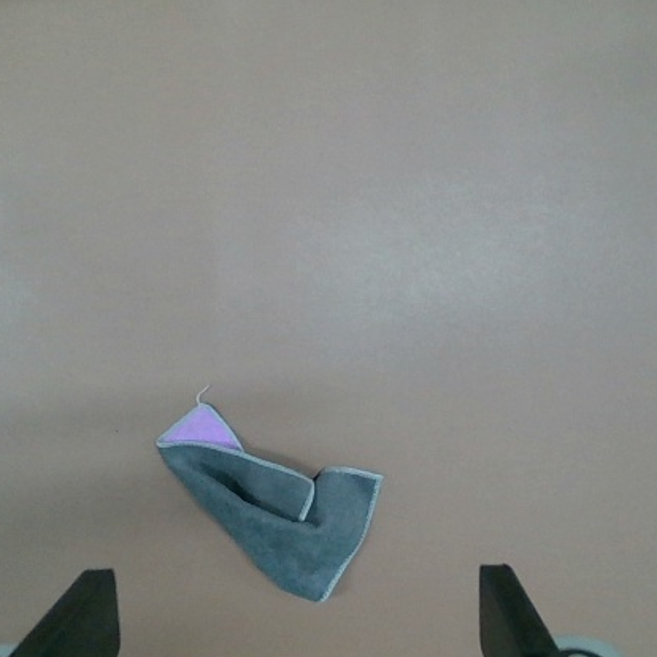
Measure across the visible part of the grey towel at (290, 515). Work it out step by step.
Actual span ≈ 21.4 cm
Opposite edges: (167, 464), (360, 544)
Span in pixels = √((360 - 167)² + (544 - 464)²) = 209 px
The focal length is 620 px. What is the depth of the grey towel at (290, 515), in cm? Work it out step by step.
Distance from the camera = focal length · actual span / span in pixels = 620 · 21.4 / 209 = 63.5 cm
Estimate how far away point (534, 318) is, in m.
0.629
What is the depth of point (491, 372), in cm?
63.2
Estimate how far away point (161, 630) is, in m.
0.643
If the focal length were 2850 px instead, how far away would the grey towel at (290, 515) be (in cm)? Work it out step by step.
Distance from the camera = focal length · actual span / span in pixels = 2850 · 21.4 / 209 = 291.8 cm
